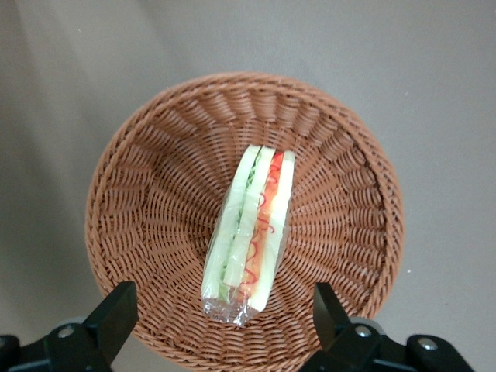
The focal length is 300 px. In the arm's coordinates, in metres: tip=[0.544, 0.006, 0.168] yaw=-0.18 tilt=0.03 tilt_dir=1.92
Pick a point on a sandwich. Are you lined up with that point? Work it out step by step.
Sandwich: pixel (252, 232)
Where the gripper would land: (234, 251)
Error right in the image ≈ 0.013 m
Error up in the image ≈ 0.009 m
Image right, in the arm's axes = (cos(yaw), sin(yaw)) = (cos(-0.18), sin(-0.18)) = (0.984, -0.179)
Image up, in the arm's axes = (-sin(yaw), cos(yaw)) = (0.179, 0.984)
Move = error right × image right + error up × image up = 0.013 × (0.984, -0.179) + 0.009 × (0.179, 0.984) = (0.014, 0.007) m
New position = tip + move = (0.544, 0.006) + (0.014, 0.007) = (0.558, 0.013) m
Length of the move = √(0.014² + 0.007²) = 0.016 m
Lined up (within 0.02 m)? 0.016 < 0.02, so yes
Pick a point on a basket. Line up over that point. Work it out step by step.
Basket: pixel (155, 193)
Where the gripper would land: (234, 251)
Error right in the image ≈ -0.090 m
Error up in the image ≈ 0.028 m
Image right, in the arm's axes = (cos(yaw), sin(yaw)) = (cos(-0.18), sin(-0.18)) = (0.984, -0.179)
Image up, in the arm's axes = (-sin(yaw), cos(yaw)) = (0.179, 0.984)
Move = error right × image right + error up × image up = -0.090 × (0.984, -0.179) + 0.028 × (0.179, 0.984) = (-0.084, 0.044) m
New position = tip + move = (0.544, 0.006) + (-0.084, 0.044) = (0.460, 0.050) m
Length of the move = √((-0.084)² + 0.044²) = 0.095 m
Lined up before moving (within 0.02 m)? 0.095 ≥ 0.02, so no
